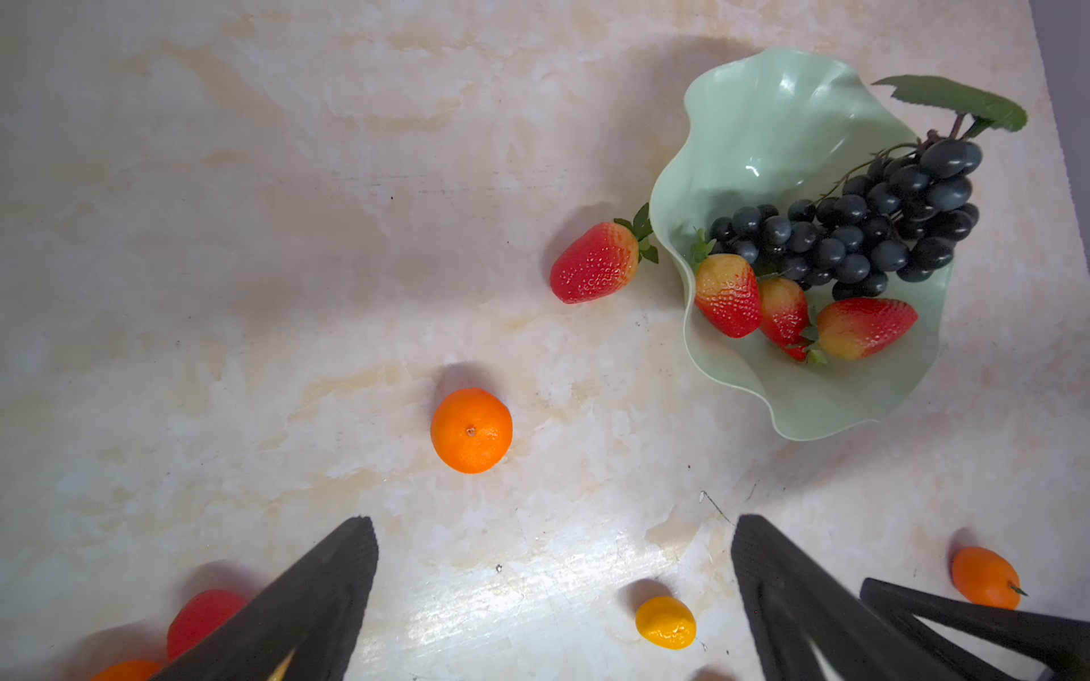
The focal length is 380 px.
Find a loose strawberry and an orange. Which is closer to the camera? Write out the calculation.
Loose strawberry: pixel (595, 263), depth: about 23.1 cm
Orange: pixel (470, 430), depth: about 19.9 cm
Compare the depths: 19.9 < 23.1
Answer: orange
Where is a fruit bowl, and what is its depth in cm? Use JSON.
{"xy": [761, 129], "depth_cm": 26.9}
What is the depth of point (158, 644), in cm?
18.2
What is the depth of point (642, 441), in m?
0.258
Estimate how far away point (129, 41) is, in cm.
20.0
